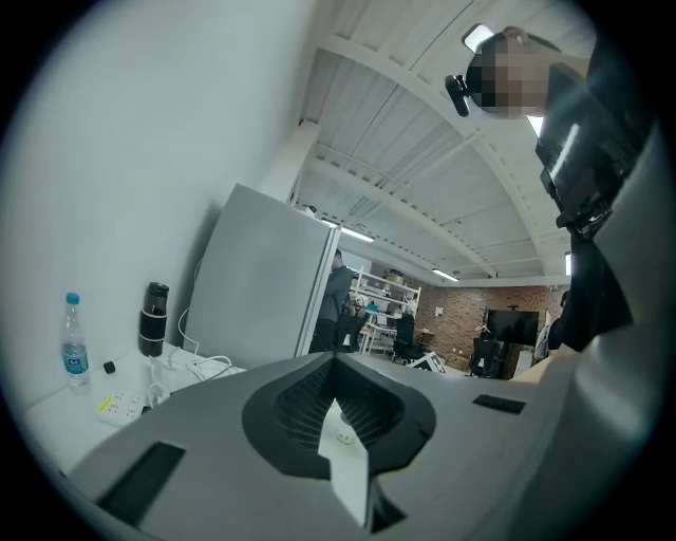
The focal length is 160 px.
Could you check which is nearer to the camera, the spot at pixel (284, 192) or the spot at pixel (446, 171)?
spot at pixel (284, 192)
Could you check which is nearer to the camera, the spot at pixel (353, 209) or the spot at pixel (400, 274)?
spot at pixel (353, 209)
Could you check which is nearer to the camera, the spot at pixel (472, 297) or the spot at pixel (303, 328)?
spot at pixel (303, 328)
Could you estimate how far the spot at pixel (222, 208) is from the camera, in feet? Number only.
2.3
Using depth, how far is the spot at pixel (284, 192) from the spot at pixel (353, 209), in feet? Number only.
6.8
